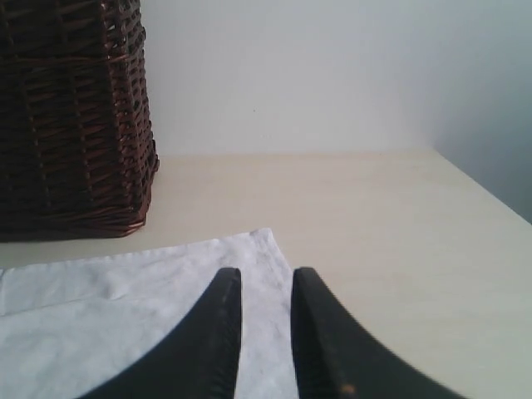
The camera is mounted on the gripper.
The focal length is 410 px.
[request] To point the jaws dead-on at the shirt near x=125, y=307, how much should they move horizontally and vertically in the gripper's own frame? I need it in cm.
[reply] left 12.4 centimeters, then down 16.7 centimeters
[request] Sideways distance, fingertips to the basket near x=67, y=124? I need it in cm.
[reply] left 19.3 centimeters
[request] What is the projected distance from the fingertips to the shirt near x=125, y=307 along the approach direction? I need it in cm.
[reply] 21.3 centimeters
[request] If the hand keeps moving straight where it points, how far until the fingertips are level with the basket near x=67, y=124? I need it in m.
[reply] 0.307 meters
